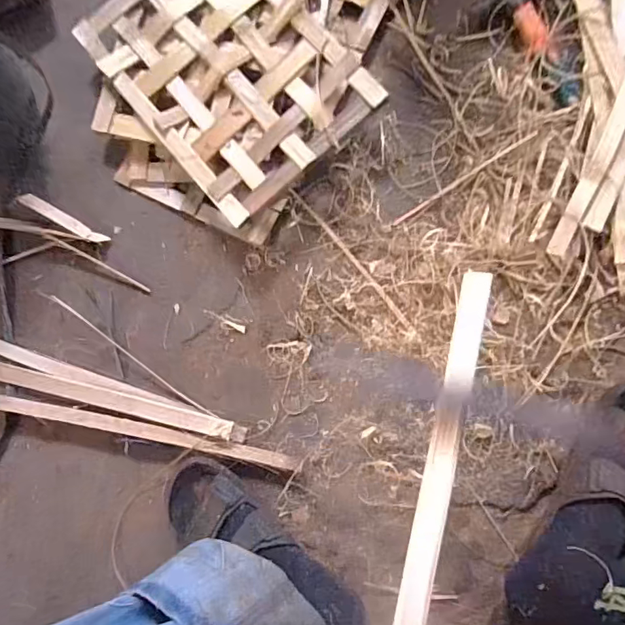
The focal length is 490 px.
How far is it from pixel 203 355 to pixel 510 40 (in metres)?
0.518

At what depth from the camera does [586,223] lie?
568mm

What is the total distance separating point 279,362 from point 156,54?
0.405 metres

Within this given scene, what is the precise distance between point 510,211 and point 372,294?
18.1 cm

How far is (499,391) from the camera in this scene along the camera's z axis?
0.567m

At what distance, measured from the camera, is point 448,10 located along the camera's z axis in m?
0.672

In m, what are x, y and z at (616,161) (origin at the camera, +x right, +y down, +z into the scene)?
(0.323, -0.151, 0.584)

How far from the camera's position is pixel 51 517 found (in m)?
0.581

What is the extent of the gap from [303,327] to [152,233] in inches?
9.23

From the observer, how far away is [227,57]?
648mm

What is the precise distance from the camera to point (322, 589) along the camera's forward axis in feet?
1.497

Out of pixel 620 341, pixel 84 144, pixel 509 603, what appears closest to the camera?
pixel 509 603

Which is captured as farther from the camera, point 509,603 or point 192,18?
point 192,18

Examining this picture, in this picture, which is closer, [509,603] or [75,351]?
[509,603]

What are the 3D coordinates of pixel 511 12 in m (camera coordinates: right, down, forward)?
(0.226, -0.333, 0.657)

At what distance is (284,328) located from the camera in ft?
2.002

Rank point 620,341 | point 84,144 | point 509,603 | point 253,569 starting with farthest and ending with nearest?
point 84,144
point 620,341
point 509,603
point 253,569

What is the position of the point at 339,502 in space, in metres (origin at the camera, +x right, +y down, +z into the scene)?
(0.032, 0.235, 0.562)

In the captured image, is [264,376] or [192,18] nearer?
[264,376]

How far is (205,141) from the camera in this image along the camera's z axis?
24.62 inches

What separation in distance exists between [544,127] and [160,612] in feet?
2.117

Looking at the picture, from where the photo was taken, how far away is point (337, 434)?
0.574 meters

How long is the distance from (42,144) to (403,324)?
1.658ft
